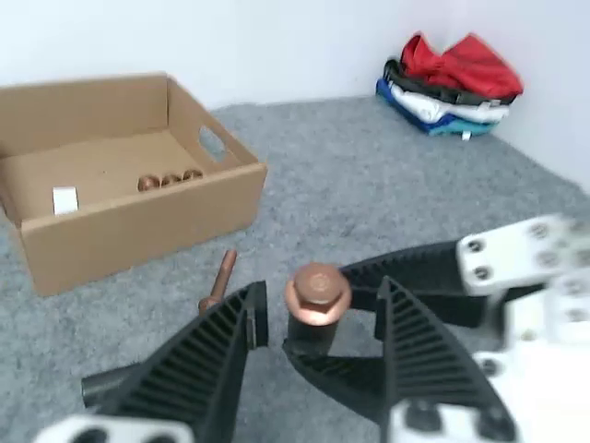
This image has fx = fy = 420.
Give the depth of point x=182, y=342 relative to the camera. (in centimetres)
~10.0 centimetres
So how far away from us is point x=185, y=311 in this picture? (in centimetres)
~31.4 centimetres
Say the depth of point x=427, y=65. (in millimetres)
~662 millimetres
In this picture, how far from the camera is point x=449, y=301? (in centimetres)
~14.7 centimetres
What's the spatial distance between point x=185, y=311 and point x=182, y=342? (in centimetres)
~22.4 centimetres
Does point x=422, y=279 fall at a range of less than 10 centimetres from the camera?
No
